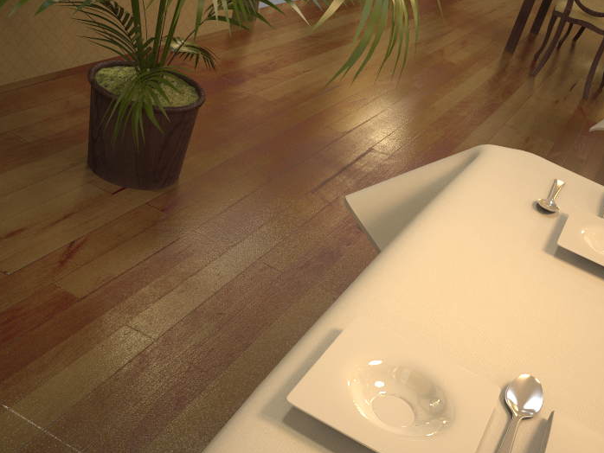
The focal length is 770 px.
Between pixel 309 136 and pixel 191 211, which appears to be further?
pixel 309 136

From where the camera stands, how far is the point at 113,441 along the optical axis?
5.11 feet

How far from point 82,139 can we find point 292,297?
968mm

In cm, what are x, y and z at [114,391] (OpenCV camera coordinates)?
(-40, 35, 167)

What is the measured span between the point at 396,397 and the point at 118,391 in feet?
3.58

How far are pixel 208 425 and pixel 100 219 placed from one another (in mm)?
812

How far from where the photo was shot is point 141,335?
72.6 inches

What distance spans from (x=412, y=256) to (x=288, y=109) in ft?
7.93

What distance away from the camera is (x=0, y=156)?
2374 millimetres

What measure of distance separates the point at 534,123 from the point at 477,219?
10.5 ft

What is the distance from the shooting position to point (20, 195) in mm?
2219

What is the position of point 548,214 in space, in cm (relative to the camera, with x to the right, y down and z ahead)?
(38, -2, 117)

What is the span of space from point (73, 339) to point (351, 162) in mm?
1502

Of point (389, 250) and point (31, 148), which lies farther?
point (31, 148)

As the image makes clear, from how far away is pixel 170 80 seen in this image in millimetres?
2474

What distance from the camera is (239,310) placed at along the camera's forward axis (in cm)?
202

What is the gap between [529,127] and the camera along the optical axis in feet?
13.1

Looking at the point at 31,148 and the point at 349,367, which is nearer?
the point at 349,367

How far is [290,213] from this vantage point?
8.31ft

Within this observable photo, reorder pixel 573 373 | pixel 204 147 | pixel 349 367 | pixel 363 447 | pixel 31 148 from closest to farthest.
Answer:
pixel 363 447 → pixel 349 367 → pixel 573 373 → pixel 31 148 → pixel 204 147

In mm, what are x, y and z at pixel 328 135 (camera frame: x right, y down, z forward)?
(110, -377, 3175)

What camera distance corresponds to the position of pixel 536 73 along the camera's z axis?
4888mm

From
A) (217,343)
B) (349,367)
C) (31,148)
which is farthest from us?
(31,148)
